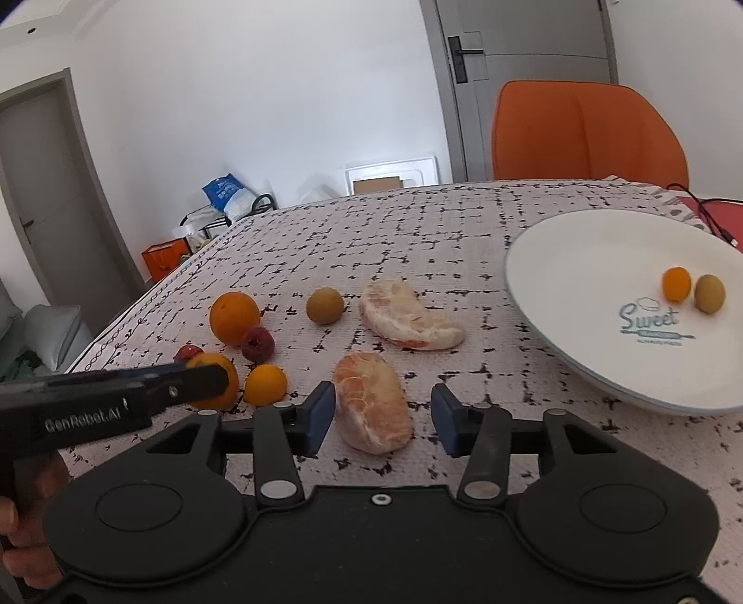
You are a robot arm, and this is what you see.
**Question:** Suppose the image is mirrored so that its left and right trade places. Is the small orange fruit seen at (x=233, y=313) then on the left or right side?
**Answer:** right

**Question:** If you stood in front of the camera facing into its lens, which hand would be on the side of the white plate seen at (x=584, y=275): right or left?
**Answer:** left

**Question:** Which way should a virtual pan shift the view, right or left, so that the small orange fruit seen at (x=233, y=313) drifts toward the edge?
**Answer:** right

